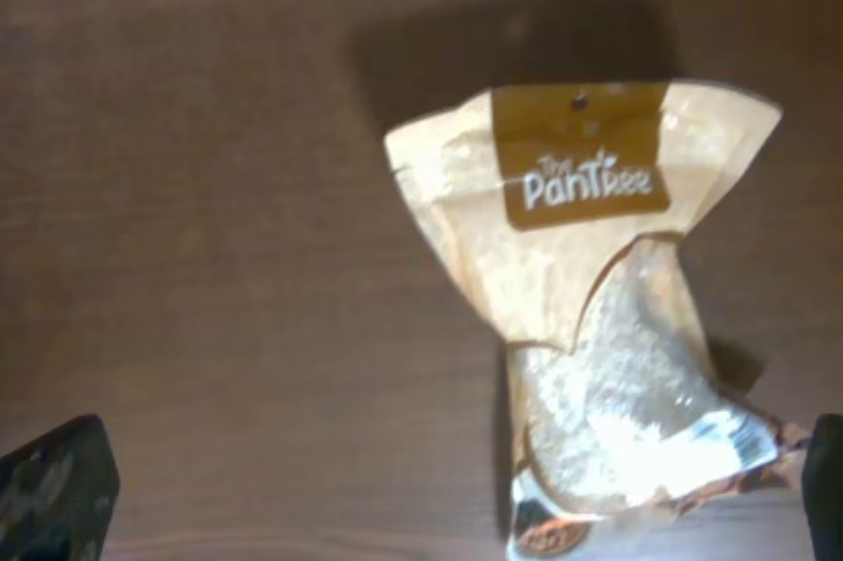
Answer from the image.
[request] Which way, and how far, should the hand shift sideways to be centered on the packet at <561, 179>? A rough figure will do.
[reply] My estimate is 4 cm right.
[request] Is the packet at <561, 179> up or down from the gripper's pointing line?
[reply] Move the gripper down.
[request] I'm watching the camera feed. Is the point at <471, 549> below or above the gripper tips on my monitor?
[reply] The point at <471, 549> appears below the gripper tips in the image.
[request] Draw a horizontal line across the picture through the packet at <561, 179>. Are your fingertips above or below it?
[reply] The fingertips appear below the packet at <561, 179> in the picture.
